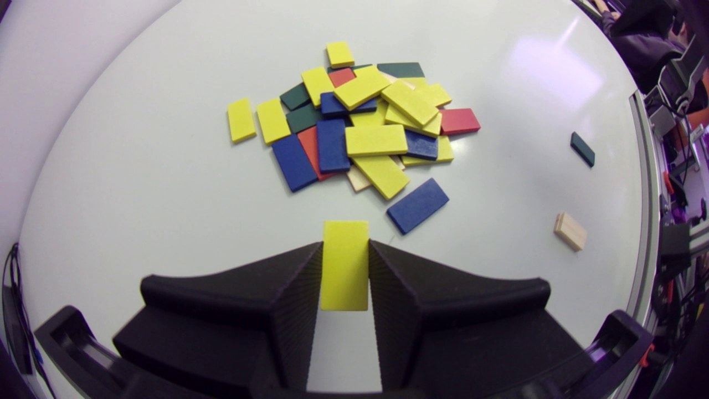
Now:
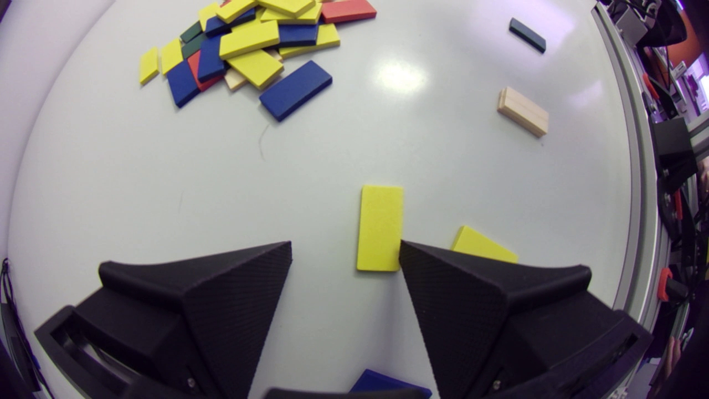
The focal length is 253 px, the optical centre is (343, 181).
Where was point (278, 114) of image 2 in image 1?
[405, 229]
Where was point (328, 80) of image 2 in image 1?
[445, 201]
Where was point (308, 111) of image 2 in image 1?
[427, 228]
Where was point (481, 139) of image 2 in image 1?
[539, 257]
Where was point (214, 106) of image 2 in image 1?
[336, 203]
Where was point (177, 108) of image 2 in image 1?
[290, 192]
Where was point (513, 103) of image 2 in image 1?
[566, 228]
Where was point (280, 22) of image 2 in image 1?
[405, 128]
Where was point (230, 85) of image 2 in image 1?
[355, 186]
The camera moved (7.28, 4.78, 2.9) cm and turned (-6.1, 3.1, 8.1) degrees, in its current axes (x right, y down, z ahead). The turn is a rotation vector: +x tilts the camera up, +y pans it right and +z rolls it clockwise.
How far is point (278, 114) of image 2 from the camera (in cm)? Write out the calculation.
Same point in image 1: (405, 229)
Lens distortion: small
Without the rotation = (405, 229) rotated by (6.1, -3.1, -8.1) degrees = (394, 193)
Parallax in x = 394 − 278 = 116 px
Pixels from centre = 394 − 343 = 51 px
Depth = (focal length × move right − pixels from centre × move ahead) ÷ parallax = (253 × 7.28 − 51 × 2.9) ÷ 116 = (1841.84 − 147.9) ÷ 116 = 1693.94 ÷ 116 = 14.6 cm
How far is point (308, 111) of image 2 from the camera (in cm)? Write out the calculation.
Same point in image 1: (427, 228)
Lens distortion: small
Without the rotation = (427, 228) rotated by (6.1, -3.1, -8.1) degrees = (415, 189)
Parallax in x = 415 − 308 = 107 px
Pixels from centre = 415 − 343 = 72 px
Depth = (focal length × move right − pixels from centre × move ahead) ÷ parallax = (253 × 7.28 − 72 × 2.9) ÷ 107 = (1841.84 − 208.8) ÷ 107 = 1633.04 ÷ 107 = 15.3 cm
